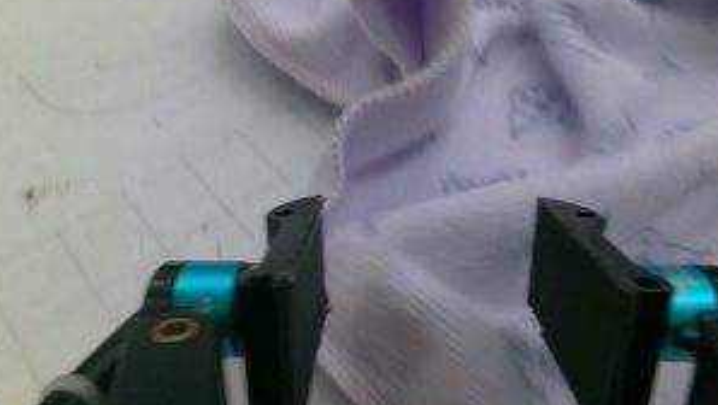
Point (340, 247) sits 12.0 centimetres from the camera.
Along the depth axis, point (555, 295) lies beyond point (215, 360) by 2.8 centimetres.
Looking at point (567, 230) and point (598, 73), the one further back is point (598, 73).
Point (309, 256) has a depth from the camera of 8.4 centimetres.
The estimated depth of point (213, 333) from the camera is 6.8 centimetres.
